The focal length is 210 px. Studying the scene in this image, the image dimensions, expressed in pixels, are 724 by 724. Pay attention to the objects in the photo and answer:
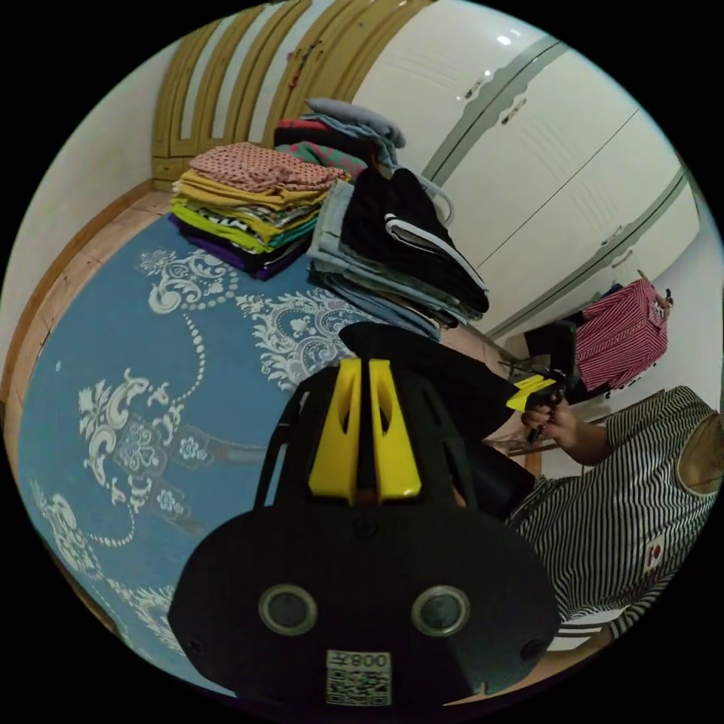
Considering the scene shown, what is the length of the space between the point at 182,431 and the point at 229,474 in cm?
14.5

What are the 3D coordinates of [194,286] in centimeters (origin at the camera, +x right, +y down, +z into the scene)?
(-51.2, -24.8, 48.2)

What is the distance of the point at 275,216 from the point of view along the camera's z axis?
40.9cm

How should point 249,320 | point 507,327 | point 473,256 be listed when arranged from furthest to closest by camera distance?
point 507,327
point 473,256
point 249,320

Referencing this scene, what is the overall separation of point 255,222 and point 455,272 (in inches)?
21.15

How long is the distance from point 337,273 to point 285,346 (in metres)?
0.268

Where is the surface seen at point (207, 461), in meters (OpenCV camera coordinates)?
(-0.340, 0.197, 0.355)

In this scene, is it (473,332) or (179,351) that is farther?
(473,332)

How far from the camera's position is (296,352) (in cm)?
54.2

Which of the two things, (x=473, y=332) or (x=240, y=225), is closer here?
(x=240, y=225)

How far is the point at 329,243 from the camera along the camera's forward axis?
46.3cm

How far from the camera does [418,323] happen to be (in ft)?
2.242

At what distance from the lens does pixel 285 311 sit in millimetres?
576

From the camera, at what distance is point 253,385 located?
0.463m

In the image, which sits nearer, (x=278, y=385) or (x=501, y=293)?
(x=278, y=385)

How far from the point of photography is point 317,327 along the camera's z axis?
59.9cm

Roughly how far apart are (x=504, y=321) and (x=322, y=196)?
2214 millimetres

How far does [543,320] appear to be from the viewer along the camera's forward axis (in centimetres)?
175.8

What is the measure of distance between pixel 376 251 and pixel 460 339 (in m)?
1.906

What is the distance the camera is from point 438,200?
1097 millimetres

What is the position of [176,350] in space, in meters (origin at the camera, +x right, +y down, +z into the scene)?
(-0.481, -0.049, 0.406)

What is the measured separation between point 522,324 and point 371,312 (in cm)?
213.5

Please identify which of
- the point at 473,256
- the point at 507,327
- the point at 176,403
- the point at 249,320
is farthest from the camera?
the point at 507,327
